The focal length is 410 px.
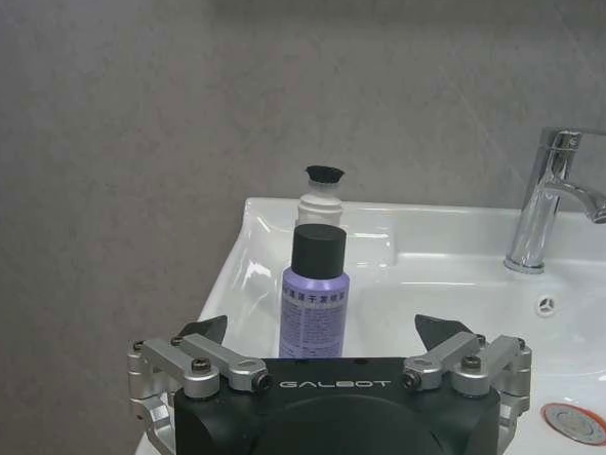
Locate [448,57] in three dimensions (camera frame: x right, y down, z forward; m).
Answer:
(0.186, -0.217, 0.514)

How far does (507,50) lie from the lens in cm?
51.6

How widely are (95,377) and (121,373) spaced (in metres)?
0.04

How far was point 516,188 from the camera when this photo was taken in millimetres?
579

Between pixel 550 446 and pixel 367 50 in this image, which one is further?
pixel 367 50

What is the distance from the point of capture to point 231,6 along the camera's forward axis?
0.48 meters

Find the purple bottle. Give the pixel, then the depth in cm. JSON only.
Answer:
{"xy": [316, 297], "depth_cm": 24.9}

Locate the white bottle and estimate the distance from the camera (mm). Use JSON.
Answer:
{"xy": [324, 192], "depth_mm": 334}

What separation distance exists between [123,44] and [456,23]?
0.41m

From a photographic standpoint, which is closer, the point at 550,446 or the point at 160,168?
the point at 550,446

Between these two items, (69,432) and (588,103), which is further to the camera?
(69,432)

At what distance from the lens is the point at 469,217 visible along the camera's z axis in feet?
1.82

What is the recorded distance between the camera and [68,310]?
0.61m

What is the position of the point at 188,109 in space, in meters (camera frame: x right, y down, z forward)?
(-0.148, -0.152, 0.518)

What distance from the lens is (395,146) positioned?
54.8 centimetres

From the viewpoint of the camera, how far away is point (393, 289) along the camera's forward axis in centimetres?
48.8

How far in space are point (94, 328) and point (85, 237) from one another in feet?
0.50

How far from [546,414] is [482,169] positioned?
0.32 meters

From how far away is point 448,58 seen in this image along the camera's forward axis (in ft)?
1.69
